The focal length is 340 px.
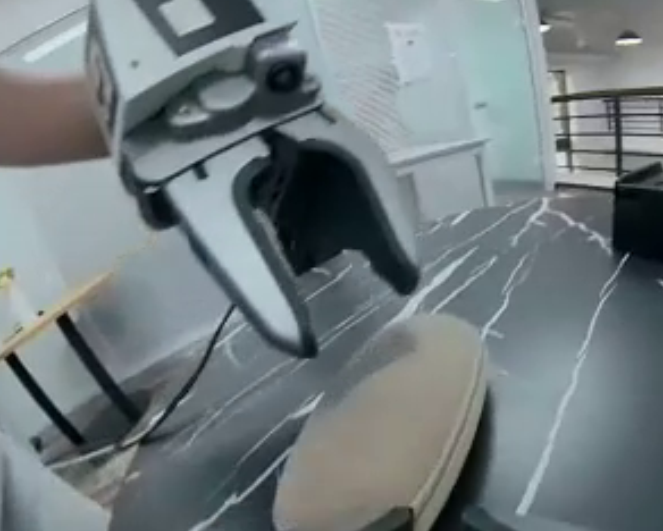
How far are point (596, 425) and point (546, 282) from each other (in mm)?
182

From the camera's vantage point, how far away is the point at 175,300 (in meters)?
2.510

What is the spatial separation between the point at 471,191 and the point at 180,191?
9.915ft

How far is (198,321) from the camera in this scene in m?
2.575

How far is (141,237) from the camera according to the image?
7.797 feet

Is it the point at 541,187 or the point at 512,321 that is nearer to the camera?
the point at 512,321

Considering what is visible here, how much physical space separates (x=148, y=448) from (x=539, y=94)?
12.271 feet

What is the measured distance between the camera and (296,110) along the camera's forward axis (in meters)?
0.183

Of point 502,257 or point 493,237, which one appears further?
point 493,237

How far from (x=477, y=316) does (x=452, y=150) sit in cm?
172.9

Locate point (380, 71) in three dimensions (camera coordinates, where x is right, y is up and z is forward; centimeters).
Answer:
(29.8, 148.9, 256.2)

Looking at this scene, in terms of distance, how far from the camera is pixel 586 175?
9.502ft

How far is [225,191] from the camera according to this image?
157 millimetres

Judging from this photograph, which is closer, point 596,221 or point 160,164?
point 160,164

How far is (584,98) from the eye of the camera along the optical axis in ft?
8.962

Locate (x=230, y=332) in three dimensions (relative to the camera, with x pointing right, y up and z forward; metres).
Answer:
(-0.134, -0.083, 0.457)

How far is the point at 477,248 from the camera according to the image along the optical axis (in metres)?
0.423

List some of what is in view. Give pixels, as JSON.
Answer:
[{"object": "case", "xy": [373, 425]}]
